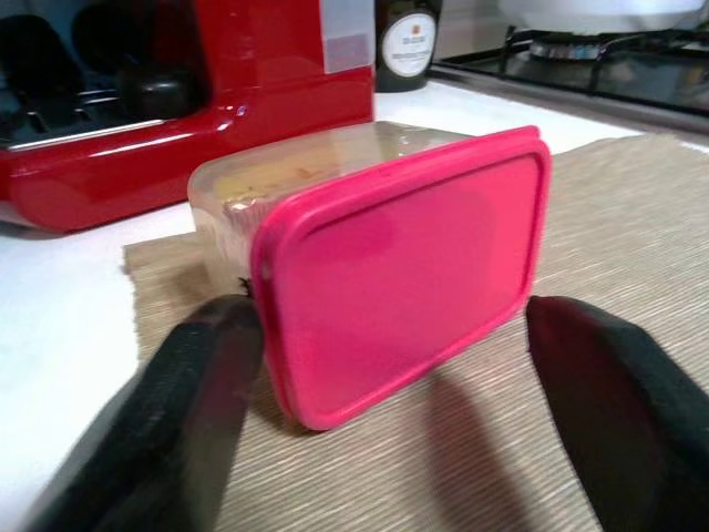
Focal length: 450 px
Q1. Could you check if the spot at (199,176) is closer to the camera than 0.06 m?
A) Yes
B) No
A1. B

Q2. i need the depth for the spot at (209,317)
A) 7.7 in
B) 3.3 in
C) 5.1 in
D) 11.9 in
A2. B

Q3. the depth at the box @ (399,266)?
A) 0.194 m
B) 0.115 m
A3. B

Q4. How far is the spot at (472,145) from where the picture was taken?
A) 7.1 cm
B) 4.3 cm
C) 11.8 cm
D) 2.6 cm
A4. C

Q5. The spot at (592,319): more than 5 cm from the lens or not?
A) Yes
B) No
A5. A

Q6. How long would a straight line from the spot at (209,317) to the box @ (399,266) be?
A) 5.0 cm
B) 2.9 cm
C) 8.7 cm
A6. A

